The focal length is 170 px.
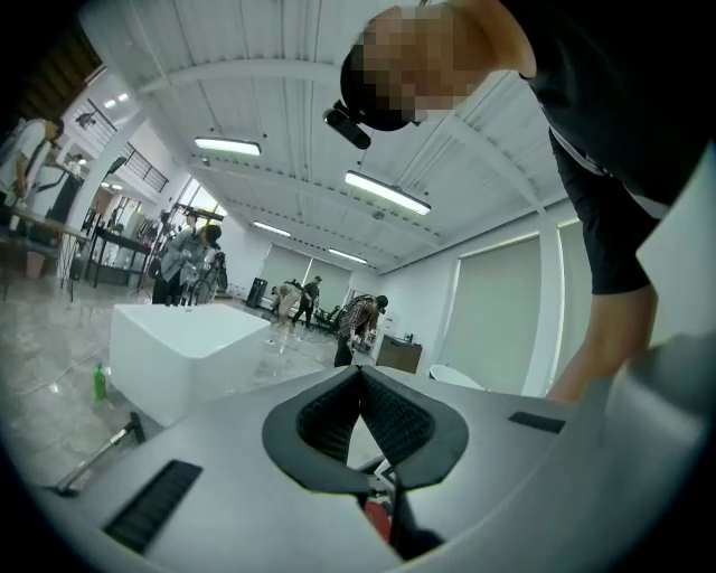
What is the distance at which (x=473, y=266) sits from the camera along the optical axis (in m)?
2.51

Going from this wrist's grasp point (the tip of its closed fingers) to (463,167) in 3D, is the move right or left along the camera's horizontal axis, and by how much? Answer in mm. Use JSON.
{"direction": "right", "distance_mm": 1188}

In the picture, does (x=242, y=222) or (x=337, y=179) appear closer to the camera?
(x=337, y=179)

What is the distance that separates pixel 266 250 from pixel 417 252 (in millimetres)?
4469

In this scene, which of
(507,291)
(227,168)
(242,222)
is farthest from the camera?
(242,222)

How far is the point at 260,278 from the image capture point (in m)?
4.82

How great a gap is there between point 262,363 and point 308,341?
182.4 cm

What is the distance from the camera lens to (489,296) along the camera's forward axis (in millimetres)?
2087

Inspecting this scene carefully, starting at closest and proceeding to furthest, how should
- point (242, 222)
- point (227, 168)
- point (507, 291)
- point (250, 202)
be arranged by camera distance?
point (507, 291) → point (227, 168) → point (250, 202) → point (242, 222)

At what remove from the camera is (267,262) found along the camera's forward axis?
4835 millimetres

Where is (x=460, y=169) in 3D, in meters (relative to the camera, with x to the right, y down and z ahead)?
(1.180, -1.341, 1.560)

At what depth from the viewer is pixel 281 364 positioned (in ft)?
6.96

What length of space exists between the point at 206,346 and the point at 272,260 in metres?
4.63

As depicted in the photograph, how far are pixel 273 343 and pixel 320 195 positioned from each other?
107.70 inches

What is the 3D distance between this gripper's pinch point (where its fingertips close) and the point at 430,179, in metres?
2.44

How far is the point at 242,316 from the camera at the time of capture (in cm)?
171.9

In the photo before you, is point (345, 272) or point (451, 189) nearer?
point (451, 189)

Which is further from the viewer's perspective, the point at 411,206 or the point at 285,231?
the point at 285,231

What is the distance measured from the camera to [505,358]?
1573 millimetres

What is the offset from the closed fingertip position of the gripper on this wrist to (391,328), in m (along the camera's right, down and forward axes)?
(0.819, 1.047, 4.065)

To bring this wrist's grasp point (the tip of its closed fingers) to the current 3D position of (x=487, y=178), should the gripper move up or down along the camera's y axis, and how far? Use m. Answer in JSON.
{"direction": "up", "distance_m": 1.302}

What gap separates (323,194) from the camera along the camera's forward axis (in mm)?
2641

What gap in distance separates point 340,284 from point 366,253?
4.190 ft

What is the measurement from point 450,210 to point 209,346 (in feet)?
10.29

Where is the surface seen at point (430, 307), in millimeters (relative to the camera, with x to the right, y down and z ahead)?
(1409, 434, 3162)

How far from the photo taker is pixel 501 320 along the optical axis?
1793 millimetres

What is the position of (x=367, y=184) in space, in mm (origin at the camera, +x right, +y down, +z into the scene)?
(112, -1245, 1900)
